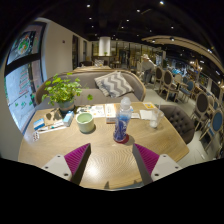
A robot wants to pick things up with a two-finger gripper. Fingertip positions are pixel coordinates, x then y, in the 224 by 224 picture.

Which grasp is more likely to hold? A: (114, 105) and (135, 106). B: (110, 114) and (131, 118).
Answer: A

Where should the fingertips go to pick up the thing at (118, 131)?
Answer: [[115, 104], [134, 109]]

